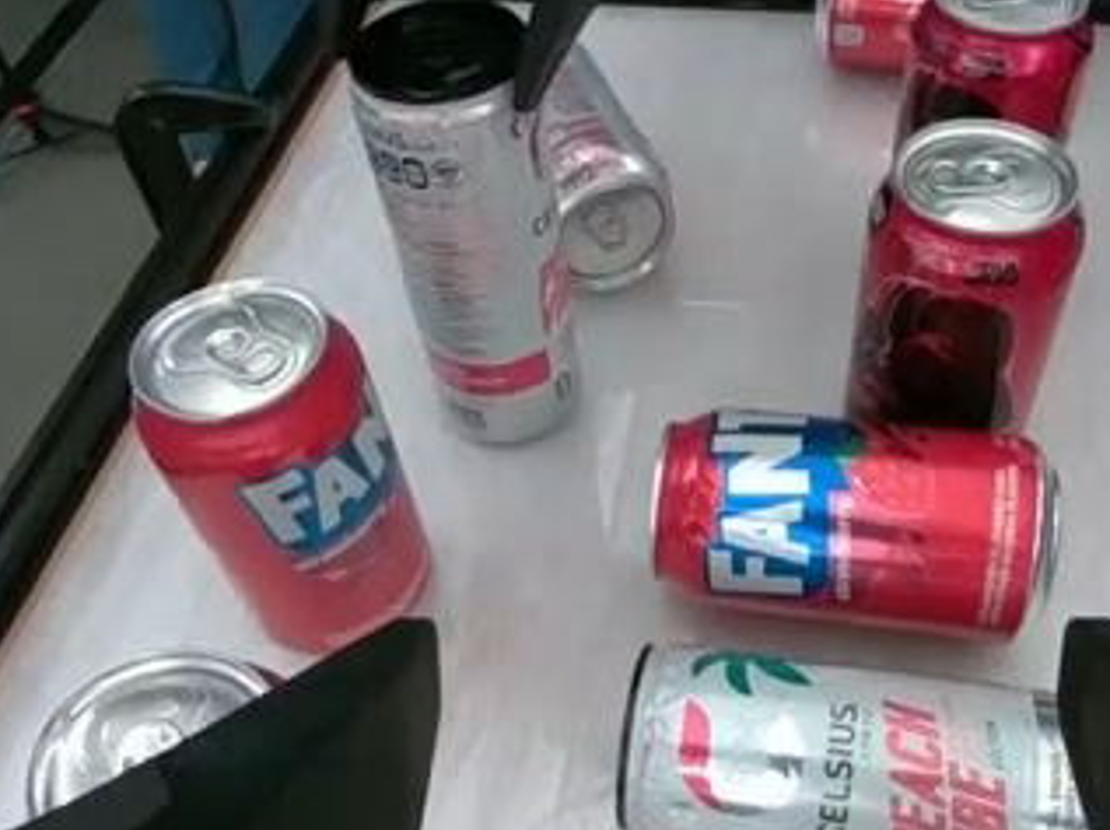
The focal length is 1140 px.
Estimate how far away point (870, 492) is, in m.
0.340
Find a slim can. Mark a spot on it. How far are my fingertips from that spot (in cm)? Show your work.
Where the fingertips would meet: at (741, 664), depth ≈ 11.0 cm
Slim can: at (460, 159), depth ≈ 32.9 cm
Ahead = object depth - fingertip depth = 32.9 - 11.0 = 21.9 cm
Right of the fingertips ≈ -6.1 cm
Down from the fingertips ≈ -10.8 cm
Total distance = √(ahead² + right² + down²) = √(21.9² + (-6.1)² + (-10.8)²) = 25.2 cm
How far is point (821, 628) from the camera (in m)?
0.383
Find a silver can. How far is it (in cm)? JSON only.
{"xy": [887, 775], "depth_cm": 29.5}
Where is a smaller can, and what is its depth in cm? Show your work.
Pixel: (1003, 29)
Edges: (915, 45), (1090, 45)
Size in pixels = 1090 - 915 = 175 px
Physical size ≈ 6.0 cm
Distance from the camera = focal length · physical size / size in pixels = 1140 · 6.0 / 175 = 39.1 cm
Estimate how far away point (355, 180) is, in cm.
55.1
